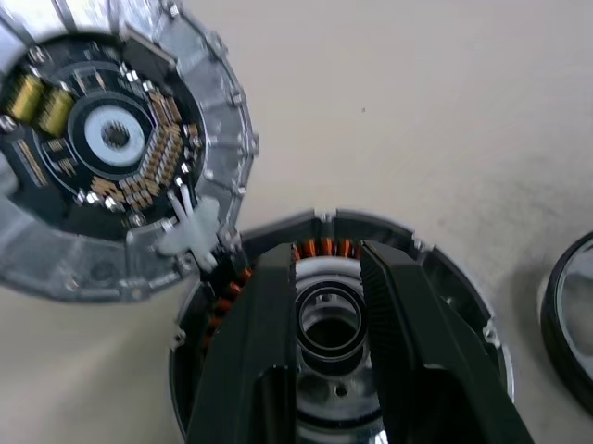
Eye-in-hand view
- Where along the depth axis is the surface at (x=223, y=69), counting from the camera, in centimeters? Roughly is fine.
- 12 centimeters
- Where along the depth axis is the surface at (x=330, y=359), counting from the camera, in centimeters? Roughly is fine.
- 10 centimeters
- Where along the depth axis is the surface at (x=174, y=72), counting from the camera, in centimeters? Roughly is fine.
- 11 centimeters
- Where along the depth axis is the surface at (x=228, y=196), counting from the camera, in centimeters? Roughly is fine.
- 12 centimeters
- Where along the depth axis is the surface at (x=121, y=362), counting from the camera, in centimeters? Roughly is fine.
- 13 centimeters
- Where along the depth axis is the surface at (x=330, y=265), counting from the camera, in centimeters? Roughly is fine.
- 12 centimeters
